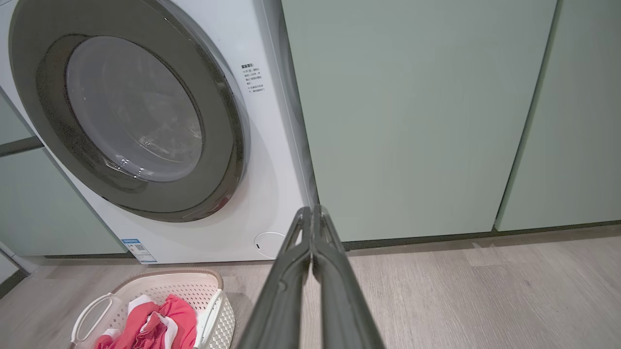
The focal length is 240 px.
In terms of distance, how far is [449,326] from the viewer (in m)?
0.490

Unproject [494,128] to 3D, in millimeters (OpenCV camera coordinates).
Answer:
(352, -91, 443)

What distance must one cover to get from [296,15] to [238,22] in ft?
0.306

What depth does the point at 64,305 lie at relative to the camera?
723mm

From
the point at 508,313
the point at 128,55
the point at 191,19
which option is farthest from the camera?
the point at 508,313

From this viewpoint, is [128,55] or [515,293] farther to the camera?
[515,293]

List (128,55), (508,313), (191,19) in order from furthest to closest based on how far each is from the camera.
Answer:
(508,313) > (128,55) > (191,19)

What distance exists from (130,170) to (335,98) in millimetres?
522

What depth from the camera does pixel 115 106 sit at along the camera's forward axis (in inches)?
19.64

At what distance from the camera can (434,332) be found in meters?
0.486

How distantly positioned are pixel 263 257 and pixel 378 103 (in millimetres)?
522

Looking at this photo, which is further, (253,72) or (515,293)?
(515,293)

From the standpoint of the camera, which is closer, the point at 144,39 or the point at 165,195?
the point at 144,39

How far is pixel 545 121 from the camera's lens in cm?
43.2

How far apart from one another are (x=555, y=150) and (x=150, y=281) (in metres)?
0.945

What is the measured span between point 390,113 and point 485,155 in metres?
0.224

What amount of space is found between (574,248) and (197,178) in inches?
38.07

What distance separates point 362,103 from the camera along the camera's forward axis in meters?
0.433

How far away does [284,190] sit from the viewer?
54.6cm

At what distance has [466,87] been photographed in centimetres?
40.9

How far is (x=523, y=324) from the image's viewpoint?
466mm

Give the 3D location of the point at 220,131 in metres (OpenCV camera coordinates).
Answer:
(-0.168, -0.083, 0.442)

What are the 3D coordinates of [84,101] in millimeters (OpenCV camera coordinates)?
(-485, -161, 487)
